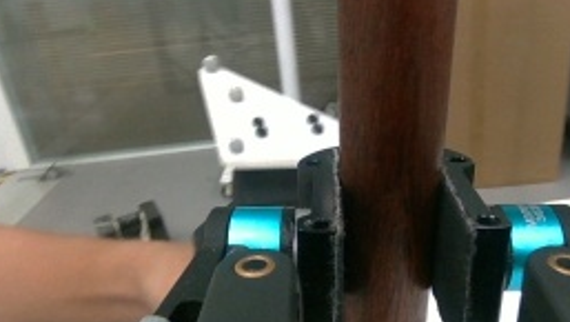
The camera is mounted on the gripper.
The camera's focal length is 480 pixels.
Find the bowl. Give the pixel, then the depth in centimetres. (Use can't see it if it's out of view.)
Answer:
can't see it
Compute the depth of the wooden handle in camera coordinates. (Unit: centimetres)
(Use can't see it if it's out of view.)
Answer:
About 7.9 centimeters.
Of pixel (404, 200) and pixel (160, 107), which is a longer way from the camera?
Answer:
Pixel (160, 107), I'd say.
